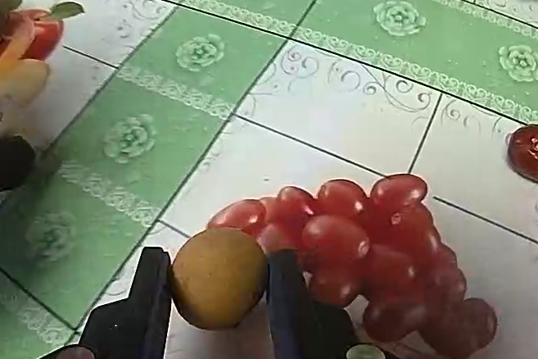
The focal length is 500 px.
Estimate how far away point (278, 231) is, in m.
0.156
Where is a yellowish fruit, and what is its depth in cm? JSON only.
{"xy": [217, 277], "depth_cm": 10.8}
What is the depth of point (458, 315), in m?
0.129
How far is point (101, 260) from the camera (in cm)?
16.0
